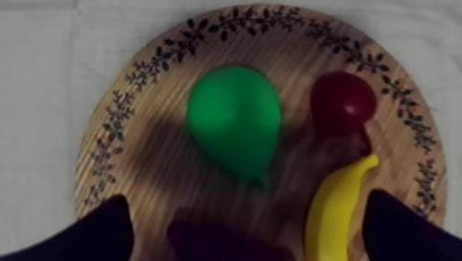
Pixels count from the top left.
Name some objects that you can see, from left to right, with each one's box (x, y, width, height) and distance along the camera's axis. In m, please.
- green balloon: [187, 66, 94, 122]; 0.223 m
- dark red balloon: [311, 71, 66, 66]; 0.250 m

